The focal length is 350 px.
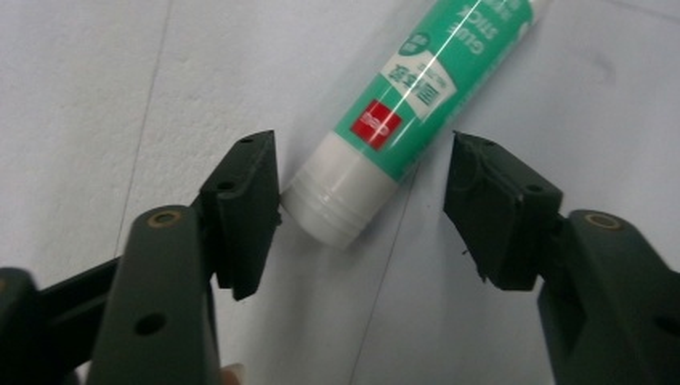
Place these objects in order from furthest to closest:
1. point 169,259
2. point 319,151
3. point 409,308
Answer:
point 409,308
point 319,151
point 169,259

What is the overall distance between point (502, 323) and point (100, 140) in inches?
5.94

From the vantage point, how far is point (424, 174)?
0.379 feet

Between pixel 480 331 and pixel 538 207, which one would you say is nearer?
pixel 538 207

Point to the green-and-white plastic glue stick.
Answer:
[417,105]

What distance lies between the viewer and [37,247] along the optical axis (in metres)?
0.121

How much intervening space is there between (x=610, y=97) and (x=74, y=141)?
0.177 metres

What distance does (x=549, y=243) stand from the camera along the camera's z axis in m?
0.073

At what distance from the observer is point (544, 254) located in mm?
74

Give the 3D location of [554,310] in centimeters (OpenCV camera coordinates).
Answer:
(4.3, 2.4, 7.0)

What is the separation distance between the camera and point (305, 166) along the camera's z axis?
0.101 m

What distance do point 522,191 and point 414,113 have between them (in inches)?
1.34

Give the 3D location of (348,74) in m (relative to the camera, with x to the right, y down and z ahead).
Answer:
(0.003, -0.038, 0.112)

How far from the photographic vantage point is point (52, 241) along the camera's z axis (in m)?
0.121

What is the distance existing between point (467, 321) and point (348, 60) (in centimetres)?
9.7

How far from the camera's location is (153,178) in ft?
0.384

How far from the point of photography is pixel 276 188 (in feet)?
0.325

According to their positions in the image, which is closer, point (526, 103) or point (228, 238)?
point (228, 238)
